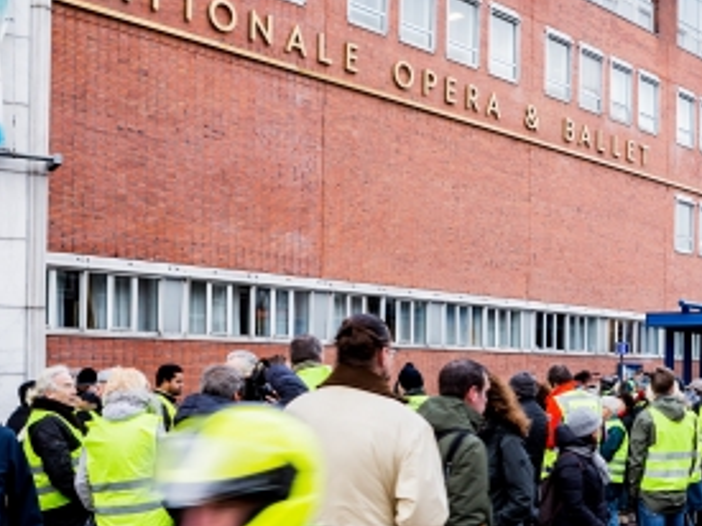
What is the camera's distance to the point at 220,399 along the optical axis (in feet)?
24.8

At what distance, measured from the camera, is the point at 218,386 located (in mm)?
7527

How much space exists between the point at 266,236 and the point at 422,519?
16389mm

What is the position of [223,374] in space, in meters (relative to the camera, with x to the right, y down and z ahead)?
(-0.82, 0.73, 7.58)

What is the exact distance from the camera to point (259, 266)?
20946 mm

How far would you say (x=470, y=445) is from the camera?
227 inches

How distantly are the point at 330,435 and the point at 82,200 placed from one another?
13919 mm

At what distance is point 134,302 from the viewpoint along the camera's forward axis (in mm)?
18934

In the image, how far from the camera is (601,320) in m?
30.4

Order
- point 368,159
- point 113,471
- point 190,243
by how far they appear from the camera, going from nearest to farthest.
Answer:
point 113,471, point 190,243, point 368,159

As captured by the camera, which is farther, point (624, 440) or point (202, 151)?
point (202, 151)

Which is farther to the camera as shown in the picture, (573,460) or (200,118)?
(200,118)

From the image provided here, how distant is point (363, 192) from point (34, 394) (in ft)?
52.7

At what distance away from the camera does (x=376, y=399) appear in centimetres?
509

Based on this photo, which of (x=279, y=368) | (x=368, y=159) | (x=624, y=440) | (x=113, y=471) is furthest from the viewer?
(x=368, y=159)

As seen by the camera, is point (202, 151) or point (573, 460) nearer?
point (573, 460)

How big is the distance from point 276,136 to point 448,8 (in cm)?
642

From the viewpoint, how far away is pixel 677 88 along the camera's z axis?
33854 mm

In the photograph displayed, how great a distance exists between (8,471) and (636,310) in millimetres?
28298

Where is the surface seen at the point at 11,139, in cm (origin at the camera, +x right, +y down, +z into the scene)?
(-308, -111, 1116)

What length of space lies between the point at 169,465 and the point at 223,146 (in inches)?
704

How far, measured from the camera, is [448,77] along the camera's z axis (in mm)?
25560

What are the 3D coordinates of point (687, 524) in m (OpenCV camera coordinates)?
(3.19, 2.48, 10.46)
